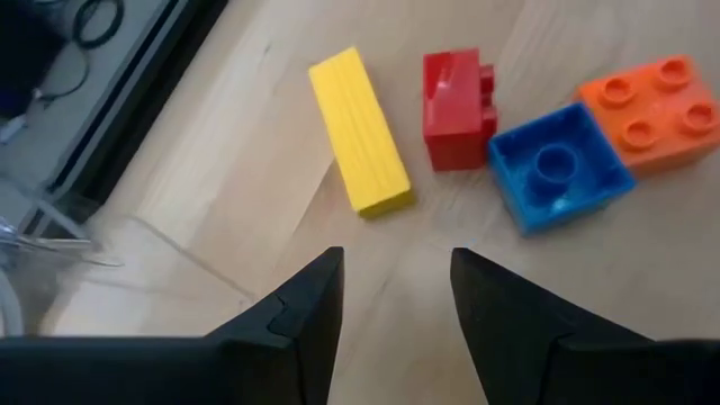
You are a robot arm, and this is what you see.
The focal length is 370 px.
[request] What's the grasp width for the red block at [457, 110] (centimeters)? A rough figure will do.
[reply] ~2 cm
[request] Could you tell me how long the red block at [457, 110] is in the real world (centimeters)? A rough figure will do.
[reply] ~4 cm
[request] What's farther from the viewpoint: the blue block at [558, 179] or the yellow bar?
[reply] the yellow bar
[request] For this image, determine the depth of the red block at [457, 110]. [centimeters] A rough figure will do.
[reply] ~11 cm
